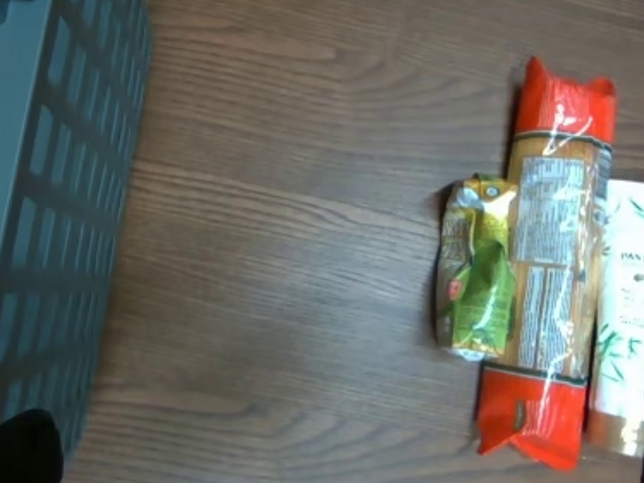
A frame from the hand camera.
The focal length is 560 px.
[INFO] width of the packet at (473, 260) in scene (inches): 2.1
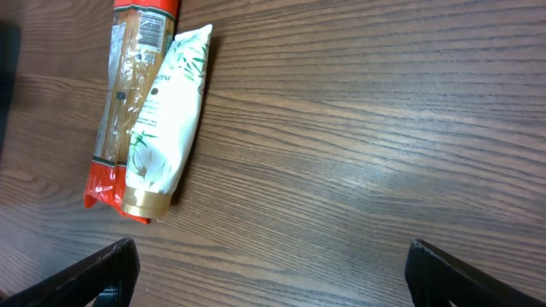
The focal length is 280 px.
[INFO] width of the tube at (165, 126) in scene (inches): 2.4
